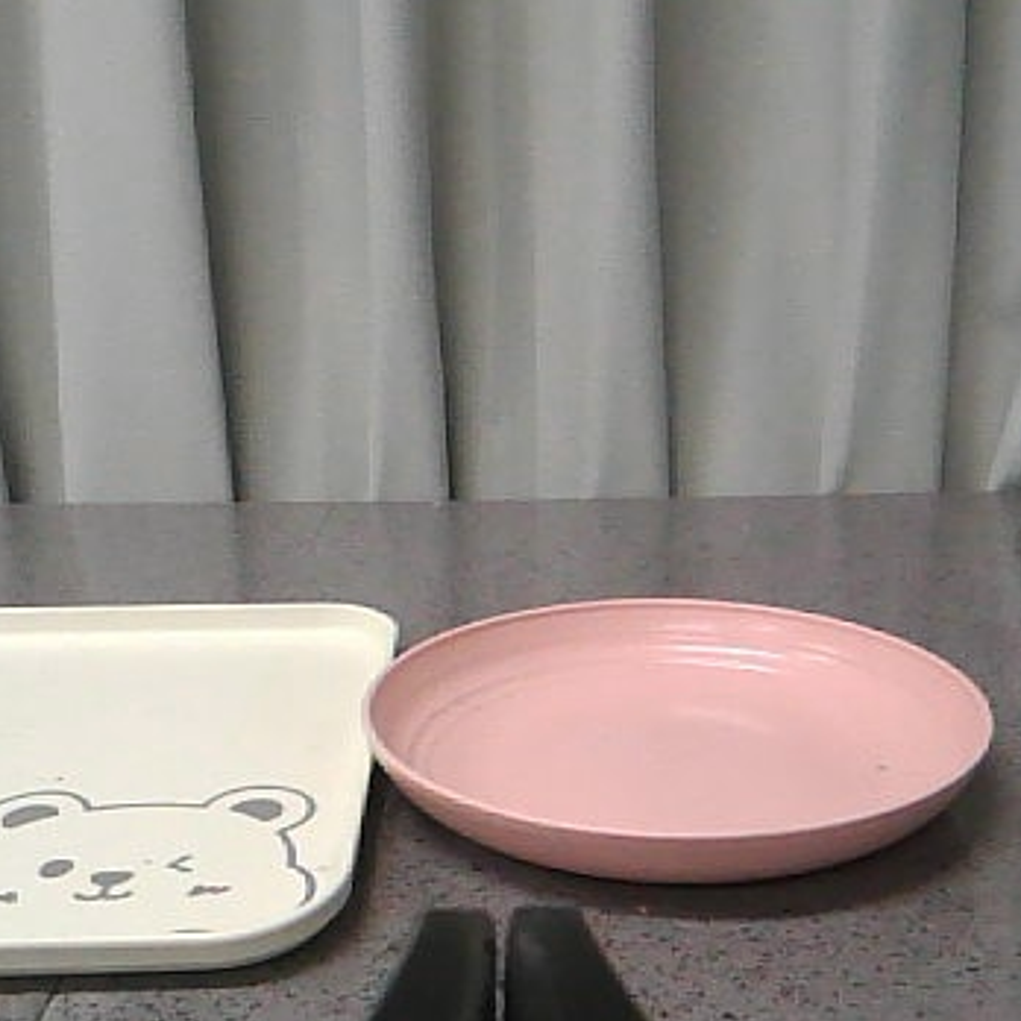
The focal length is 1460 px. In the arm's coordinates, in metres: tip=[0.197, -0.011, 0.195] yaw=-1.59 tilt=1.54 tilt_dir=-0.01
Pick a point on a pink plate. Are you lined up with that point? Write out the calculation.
Pink plate: pixel (626, 740)
Where the gripper would land, going straight down: below the picture
Error right in the picture ≈ 0.041 m
Error up in the picture ≈ 0.339 m
Picture right, in the arm's axes = (cos(yaw), sin(yaw)) = (cos(-1.59), sin(-1.59)) = (-0.019, -1.000)
Picture up, in the arm's axes = (-sin(yaw), cos(yaw)) = (1.000, -0.019)
Move = error right · picture right + error up · picture up = 0.041 · (-0.019, -1.000) + 0.339 · (1.000, -0.019) = (0.338, -0.047) m
Target = tip + move = (0.197, -0.011) + (0.338, -0.047) = (0.535, -0.058) m
Distance to move = √(0.338² + (-0.047)²) = 0.341 m
Lined up (within 0.02 m)? 0.341 ≥ 0.02, so no
